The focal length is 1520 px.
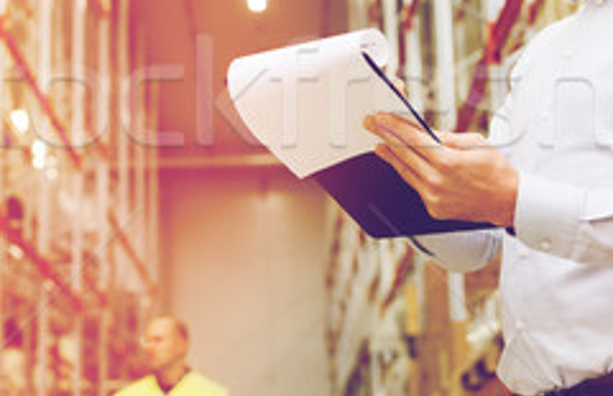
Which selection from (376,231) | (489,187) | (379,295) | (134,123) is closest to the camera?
(489,187)

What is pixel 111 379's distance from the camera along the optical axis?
2290 cm

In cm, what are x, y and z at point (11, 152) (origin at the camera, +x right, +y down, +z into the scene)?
(-280, -43, 1433)

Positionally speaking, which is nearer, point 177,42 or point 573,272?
point 573,272

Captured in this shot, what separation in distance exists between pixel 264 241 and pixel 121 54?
25.9ft

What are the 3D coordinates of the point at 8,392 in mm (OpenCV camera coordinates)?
(-2909, 1893, 14918)

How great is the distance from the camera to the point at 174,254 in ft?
93.0

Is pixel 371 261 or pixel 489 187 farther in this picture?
pixel 371 261

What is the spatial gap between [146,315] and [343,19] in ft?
18.4

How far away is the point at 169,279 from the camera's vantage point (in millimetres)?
28255

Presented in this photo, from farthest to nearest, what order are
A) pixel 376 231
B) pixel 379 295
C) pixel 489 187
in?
pixel 379 295 > pixel 376 231 > pixel 489 187

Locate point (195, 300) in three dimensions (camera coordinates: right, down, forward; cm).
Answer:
(-204, 186, 2794)

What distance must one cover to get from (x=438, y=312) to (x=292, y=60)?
8.14m

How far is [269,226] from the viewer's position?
28516 millimetres

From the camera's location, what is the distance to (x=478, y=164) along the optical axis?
6.62 feet

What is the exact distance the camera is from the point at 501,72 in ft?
25.8

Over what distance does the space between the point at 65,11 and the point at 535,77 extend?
1858 cm

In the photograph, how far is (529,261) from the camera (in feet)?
7.56

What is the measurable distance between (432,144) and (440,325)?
8066mm

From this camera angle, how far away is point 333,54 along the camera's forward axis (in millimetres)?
2093

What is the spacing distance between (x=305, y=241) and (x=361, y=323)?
9975mm

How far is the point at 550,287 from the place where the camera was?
224 centimetres

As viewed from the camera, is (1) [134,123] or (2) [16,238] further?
(1) [134,123]
